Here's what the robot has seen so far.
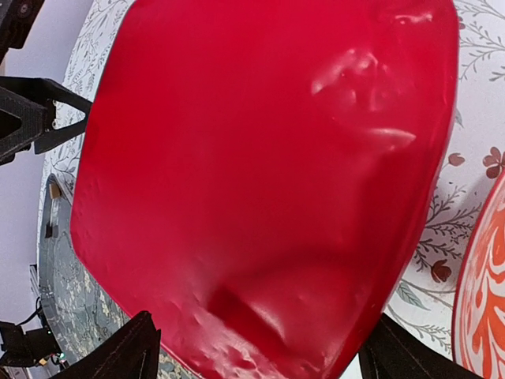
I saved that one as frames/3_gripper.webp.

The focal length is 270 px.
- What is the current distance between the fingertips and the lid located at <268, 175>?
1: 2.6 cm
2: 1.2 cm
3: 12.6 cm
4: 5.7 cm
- 4
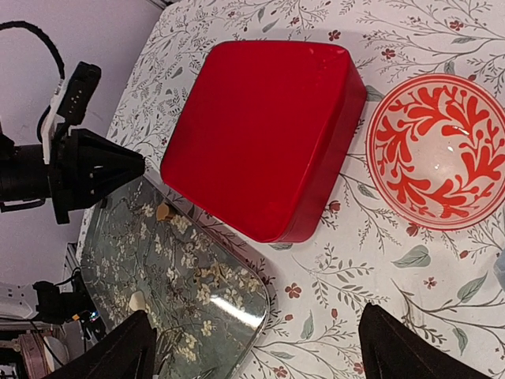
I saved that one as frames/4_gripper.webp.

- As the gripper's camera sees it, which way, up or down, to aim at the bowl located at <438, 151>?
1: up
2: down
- 1
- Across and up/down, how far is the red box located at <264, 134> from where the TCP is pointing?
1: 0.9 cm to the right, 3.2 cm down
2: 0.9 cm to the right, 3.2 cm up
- 2
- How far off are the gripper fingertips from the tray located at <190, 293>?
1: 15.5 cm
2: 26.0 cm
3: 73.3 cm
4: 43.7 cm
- 2
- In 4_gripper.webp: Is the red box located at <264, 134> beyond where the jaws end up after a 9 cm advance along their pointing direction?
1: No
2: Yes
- 2
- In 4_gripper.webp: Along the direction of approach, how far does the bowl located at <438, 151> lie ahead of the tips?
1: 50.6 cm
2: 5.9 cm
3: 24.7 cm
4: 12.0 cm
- 4
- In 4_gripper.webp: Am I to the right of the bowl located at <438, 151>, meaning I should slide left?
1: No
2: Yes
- 1
